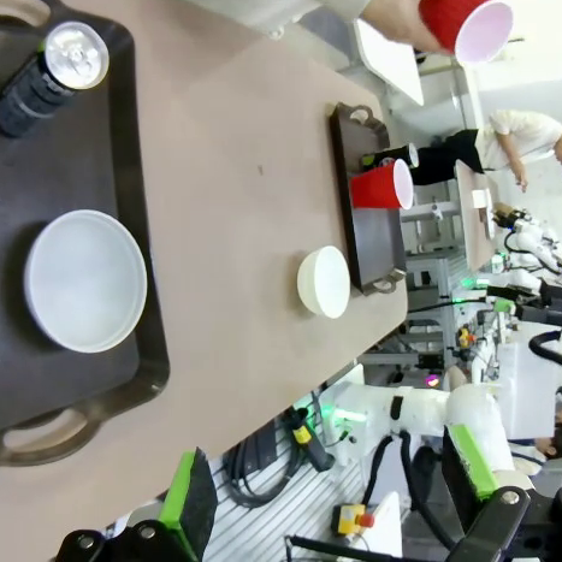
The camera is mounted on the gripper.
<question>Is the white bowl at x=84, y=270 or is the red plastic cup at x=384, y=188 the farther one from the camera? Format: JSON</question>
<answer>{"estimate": "red plastic cup"}</answer>
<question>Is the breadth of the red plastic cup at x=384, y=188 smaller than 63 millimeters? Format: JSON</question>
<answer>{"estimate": false}</answer>
